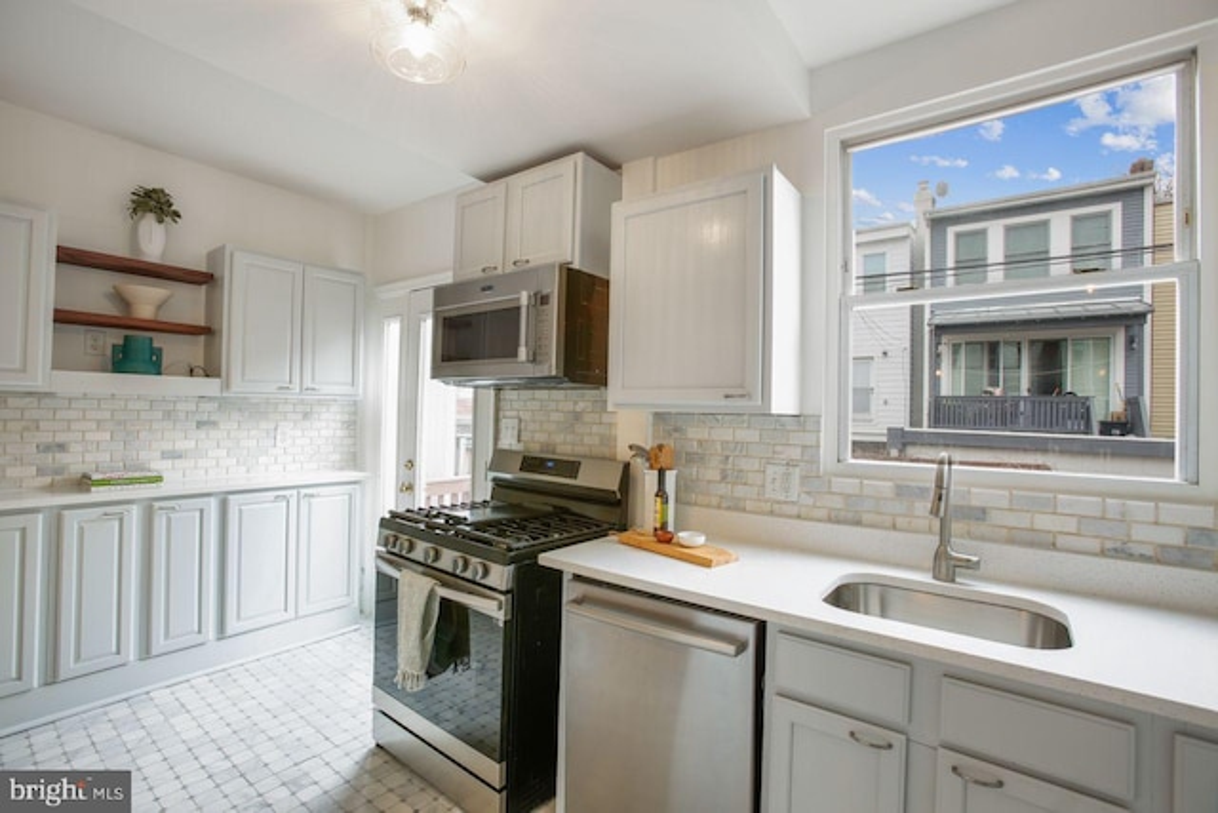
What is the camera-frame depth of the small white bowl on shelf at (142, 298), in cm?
291.2
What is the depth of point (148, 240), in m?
2.938
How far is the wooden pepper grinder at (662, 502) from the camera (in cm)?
214.1
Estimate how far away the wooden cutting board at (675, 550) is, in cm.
189.8
